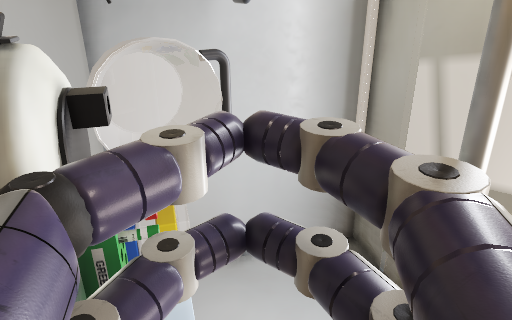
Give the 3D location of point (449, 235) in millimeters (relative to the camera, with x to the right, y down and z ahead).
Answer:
(44, 17, 86)

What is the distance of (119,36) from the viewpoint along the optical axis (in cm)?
74.8

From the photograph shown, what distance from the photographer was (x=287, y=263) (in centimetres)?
18.6

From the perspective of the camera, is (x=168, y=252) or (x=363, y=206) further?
(x=168, y=252)

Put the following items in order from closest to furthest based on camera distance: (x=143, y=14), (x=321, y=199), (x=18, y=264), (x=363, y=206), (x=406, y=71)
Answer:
1. (x=18, y=264)
2. (x=363, y=206)
3. (x=143, y=14)
4. (x=406, y=71)
5. (x=321, y=199)

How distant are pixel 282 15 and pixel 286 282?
631 millimetres

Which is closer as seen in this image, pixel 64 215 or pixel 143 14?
pixel 64 215

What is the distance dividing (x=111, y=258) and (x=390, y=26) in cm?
72.7

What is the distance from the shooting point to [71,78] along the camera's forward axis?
584 mm

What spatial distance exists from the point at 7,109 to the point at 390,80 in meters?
0.805

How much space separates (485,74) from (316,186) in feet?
0.312

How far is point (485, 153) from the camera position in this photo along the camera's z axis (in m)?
0.185

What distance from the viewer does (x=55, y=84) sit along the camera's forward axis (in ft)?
0.771

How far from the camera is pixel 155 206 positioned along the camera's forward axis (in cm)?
13.6

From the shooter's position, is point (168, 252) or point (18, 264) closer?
point (18, 264)

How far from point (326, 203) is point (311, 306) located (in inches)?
11.36

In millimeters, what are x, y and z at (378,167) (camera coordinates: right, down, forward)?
(41, 3, 126)

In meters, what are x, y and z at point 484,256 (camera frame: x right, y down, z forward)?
(0.047, 0.020, 0.077)

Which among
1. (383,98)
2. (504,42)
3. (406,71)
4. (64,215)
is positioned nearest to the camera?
(64,215)

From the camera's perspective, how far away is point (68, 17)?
61.6cm

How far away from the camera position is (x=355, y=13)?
859 millimetres

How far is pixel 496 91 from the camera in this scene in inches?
6.79
